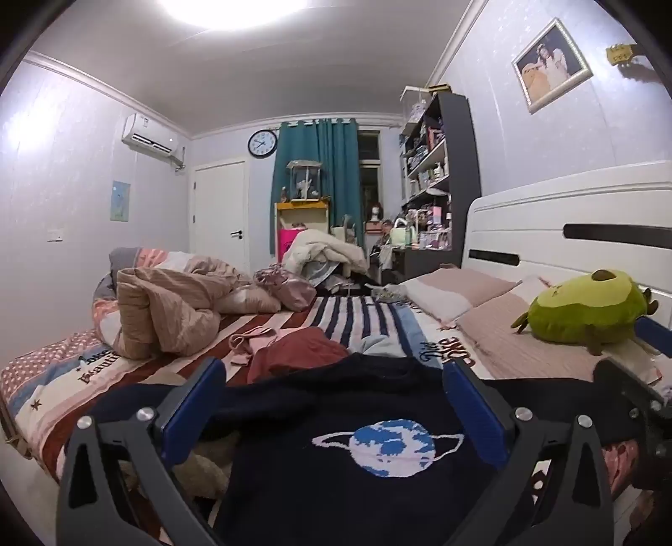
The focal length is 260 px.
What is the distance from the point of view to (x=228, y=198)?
10.288ft

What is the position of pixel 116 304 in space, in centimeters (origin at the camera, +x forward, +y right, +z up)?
(74.2, -86.4, -8.0)

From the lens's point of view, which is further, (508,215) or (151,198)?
(151,198)

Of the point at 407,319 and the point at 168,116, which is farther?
the point at 168,116

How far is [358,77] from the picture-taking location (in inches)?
79.85

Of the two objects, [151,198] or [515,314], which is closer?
[515,314]

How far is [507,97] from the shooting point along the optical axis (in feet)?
3.091

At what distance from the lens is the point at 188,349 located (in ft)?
2.157

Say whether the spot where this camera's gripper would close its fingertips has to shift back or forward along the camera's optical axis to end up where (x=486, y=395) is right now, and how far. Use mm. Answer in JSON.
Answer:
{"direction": "back", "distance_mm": 54}

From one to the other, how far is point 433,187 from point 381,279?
89.8 cm

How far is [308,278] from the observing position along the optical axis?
2.011 metres

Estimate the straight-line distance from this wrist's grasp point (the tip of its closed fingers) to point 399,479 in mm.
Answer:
298

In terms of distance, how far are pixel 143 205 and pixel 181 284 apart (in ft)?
7.929

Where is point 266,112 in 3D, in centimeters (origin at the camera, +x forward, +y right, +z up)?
(271.0, -89.5, 222.4)

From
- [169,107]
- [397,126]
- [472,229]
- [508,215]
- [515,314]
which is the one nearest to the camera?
[515,314]

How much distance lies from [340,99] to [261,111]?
102.3 cm

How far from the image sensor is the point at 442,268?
1.584 meters

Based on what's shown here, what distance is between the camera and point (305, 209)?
2964mm

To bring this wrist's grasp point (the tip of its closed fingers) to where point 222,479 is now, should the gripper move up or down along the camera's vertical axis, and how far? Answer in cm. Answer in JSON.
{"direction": "down", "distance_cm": 21.5}

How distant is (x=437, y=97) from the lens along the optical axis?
1444mm

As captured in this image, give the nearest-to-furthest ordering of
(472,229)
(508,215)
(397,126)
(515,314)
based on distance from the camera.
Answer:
(515,314), (508,215), (472,229), (397,126)

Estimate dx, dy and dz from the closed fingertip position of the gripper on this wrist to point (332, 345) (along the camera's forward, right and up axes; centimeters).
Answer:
(50.7, -0.8, -11.9)

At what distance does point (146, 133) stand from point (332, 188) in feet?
7.687

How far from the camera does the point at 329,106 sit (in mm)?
2692

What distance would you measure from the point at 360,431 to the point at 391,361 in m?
0.187

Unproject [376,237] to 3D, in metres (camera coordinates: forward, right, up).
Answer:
(3.150, 0.521, 0.573)

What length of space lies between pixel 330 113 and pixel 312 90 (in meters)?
0.576
